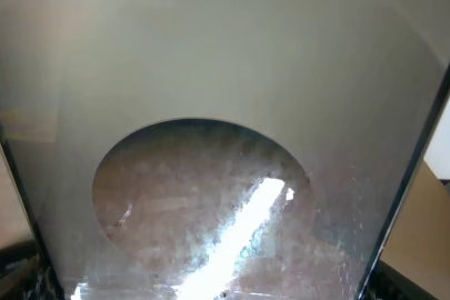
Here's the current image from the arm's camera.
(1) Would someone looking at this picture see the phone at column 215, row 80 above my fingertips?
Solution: yep
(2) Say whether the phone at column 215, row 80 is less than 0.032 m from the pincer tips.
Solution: nope
